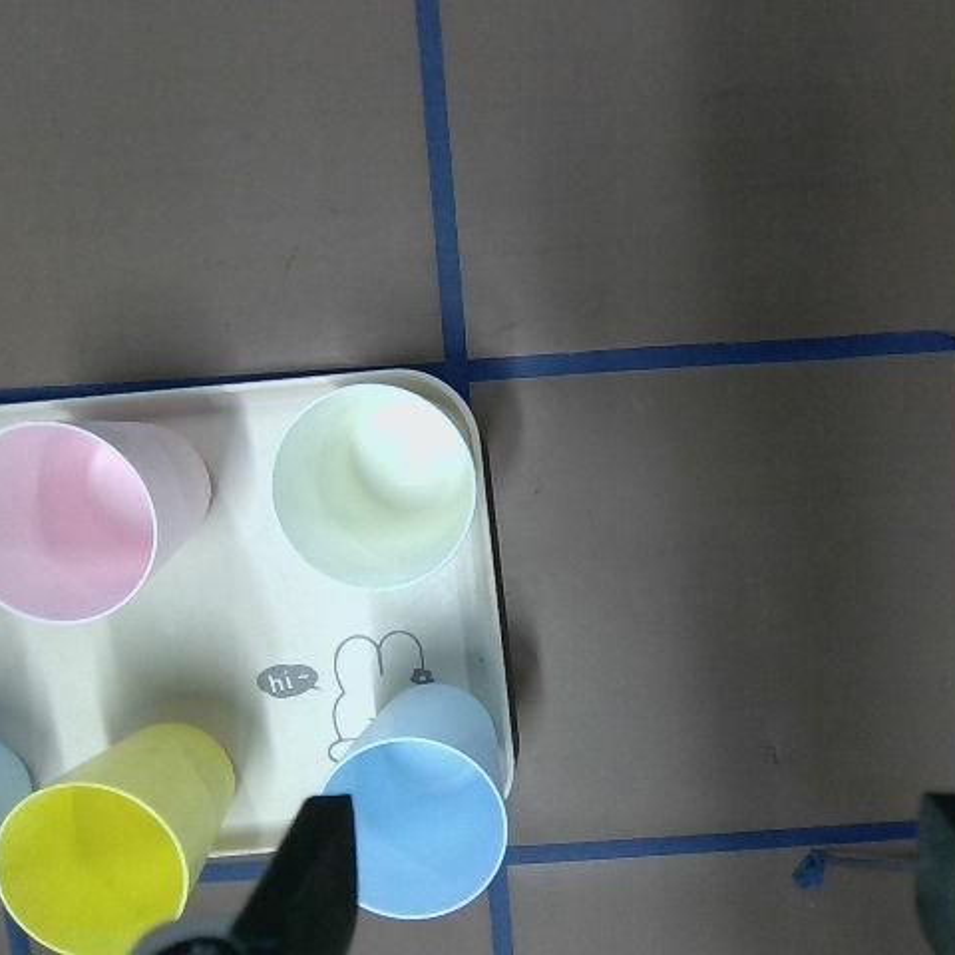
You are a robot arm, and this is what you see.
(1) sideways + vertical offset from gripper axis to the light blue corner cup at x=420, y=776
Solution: 0.088m left, then 0.116m down
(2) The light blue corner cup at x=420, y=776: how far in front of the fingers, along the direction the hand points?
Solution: 0.270m
